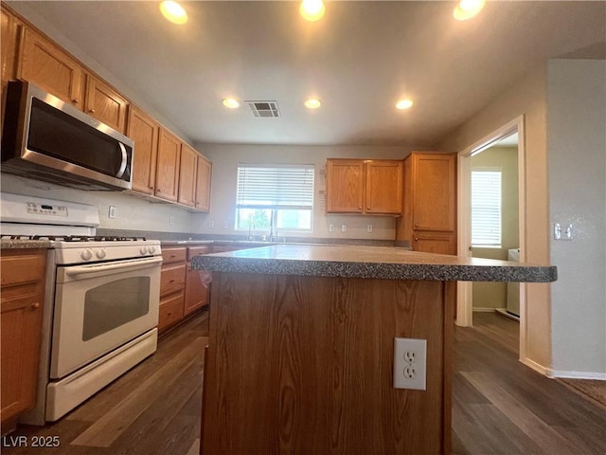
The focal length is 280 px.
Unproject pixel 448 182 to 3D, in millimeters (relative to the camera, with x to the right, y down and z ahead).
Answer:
(1807, -559, 3463)

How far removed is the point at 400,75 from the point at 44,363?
305 centimetres

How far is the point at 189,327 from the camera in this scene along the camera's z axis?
9.96ft

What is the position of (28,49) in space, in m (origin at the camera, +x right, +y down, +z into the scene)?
(-1.52, -0.99, 1.55)

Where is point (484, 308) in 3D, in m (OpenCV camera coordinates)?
(2.68, 1.20, 4.12)

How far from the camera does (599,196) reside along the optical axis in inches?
82.0

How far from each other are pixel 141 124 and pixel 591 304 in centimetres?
396

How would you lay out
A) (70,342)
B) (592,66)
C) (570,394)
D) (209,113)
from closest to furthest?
(70,342)
(570,394)
(592,66)
(209,113)

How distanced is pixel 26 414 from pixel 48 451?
0.30m

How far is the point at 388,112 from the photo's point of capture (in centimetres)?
307

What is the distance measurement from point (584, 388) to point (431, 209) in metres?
2.07

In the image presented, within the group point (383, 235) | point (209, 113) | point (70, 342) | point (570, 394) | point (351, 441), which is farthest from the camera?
point (383, 235)

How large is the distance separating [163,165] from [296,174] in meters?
1.91

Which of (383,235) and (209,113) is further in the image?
(383,235)

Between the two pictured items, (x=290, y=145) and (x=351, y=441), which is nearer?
(x=351, y=441)

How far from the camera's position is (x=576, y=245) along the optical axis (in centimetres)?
207

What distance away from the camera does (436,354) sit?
0.70 metres

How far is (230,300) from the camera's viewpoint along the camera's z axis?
72 centimetres

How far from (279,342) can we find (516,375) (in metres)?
2.24

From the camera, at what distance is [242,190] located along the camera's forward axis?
4293 mm

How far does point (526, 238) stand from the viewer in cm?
229

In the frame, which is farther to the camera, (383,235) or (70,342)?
(383,235)

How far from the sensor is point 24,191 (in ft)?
6.02
